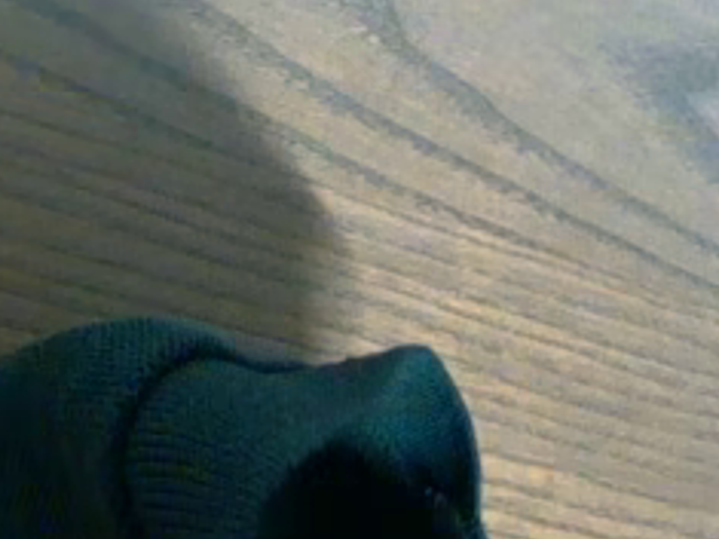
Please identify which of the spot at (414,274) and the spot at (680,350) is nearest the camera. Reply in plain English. The nearer to the camera, of the spot at (414,274) and the spot at (680,350), is the spot at (414,274).
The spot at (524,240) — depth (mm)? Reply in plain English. In this image, the depth of the spot at (524,240) is roughly 272 mm.
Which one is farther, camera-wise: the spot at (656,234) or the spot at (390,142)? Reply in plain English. Of the spot at (656,234) and the spot at (390,142), the one sitting further away is the spot at (656,234).
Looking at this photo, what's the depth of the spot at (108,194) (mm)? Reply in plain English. The camera is separated from the spot at (108,194) by 209 mm.
